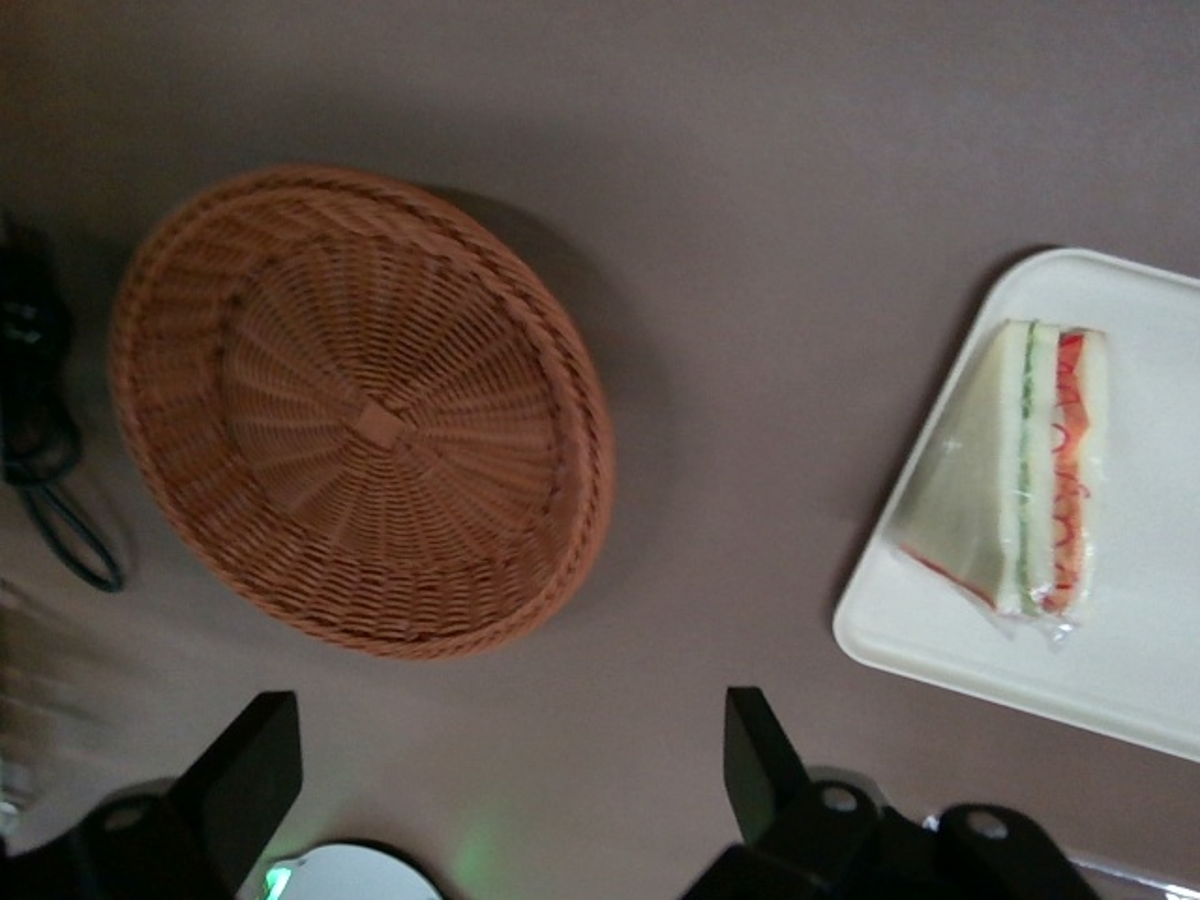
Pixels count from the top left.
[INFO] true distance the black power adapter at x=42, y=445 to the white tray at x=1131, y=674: 28.3 inches.
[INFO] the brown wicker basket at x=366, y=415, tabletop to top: 2.4 inches.
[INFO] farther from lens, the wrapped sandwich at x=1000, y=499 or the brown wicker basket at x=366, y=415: The brown wicker basket.
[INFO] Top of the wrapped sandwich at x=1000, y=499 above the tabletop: 4.2 inches.
